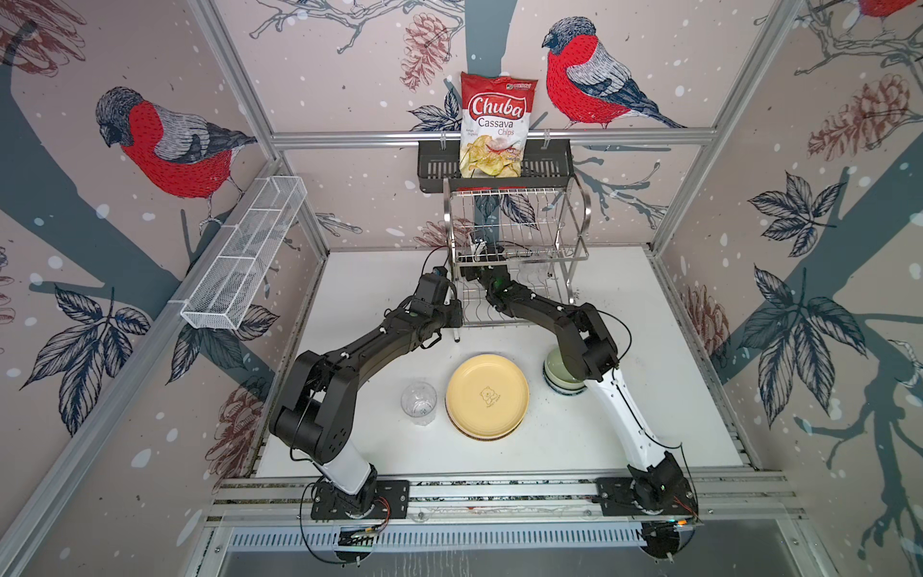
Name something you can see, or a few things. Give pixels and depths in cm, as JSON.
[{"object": "yellow plate", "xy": [487, 396], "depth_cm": 86.2}, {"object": "aluminium base rail", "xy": [557, 509], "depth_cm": 73.6}]
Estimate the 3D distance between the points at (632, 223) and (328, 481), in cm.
114.6
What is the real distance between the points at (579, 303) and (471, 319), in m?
0.359
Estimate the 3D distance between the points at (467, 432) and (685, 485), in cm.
48.6
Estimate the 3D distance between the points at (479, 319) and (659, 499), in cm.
55.7
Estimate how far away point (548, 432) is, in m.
0.835
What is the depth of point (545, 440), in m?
0.840
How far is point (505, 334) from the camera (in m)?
0.976
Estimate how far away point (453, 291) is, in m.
0.743
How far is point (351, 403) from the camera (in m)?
0.477
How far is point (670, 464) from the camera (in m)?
0.660
